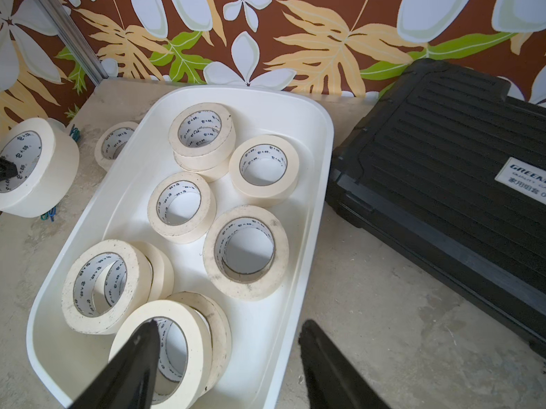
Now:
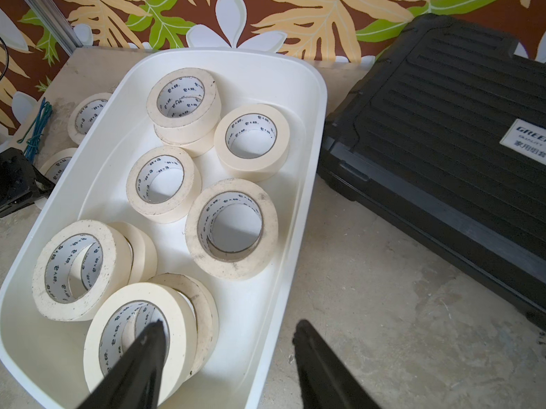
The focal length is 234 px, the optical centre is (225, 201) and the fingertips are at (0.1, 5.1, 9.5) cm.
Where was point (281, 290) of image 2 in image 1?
[292, 312]
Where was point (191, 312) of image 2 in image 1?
[207, 330]
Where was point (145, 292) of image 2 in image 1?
[165, 309]
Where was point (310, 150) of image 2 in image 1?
[318, 179]
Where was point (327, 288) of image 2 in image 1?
[336, 311]
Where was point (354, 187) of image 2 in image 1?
[359, 215]
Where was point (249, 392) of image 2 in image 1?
[262, 408]
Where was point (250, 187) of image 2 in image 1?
[263, 214]
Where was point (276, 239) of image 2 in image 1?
[287, 264]
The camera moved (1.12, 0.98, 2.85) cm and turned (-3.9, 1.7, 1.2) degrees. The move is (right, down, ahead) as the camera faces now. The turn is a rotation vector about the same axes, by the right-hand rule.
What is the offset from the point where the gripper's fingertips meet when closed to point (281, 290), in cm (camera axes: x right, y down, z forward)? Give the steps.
Match in image 1: (292, 312)
Lens distortion: small
Corrected for the turn = (292, 312) rotated by (3.9, -1.7, -1.2) degrees = (285, 291)
Shift in x = 285 - 281 = 4 px, too small to triangulate
Estimated depth: about 22.4 cm
Right of the camera: about 5.4 cm
Down from the camera: about 8.0 cm
From the fingertips = (right, down, depth) - fingertips = (5.4, 8.0, 22.4) - (0.1, 5.1, 9.5) = (5.3, 2.9, 12.9) cm
Is that point where the fingertips would close? no
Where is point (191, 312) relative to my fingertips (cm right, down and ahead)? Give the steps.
Match in image 1: (207, 330)
Lens distortion: small
Corrected for the turn = (207, 330) rotated by (3.9, -1.7, -1.2) degrees = (203, 311)
Shift in x = 203 - 191 = 12 px
Pixels from centre = 203 - 225 = -22 px
Depth = (focal length * move right - pixels from centre * move ahead) / shift = (234 * 1.12 - (-22) * 2.85) / 12 = (262.08 - (-62.7)) / 12 = 324.78 / 12 = 27.1 cm
Right of the camera: about -4.0 cm
Down from the camera: about 12.0 cm
From the fingertips = (right, down, depth) - fingertips = (-4.0, 12.0, 27.1) - (0.1, 5.1, 9.5) = (-4.1, 6.9, 17.6) cm
Is that point where the fingertips would close? no
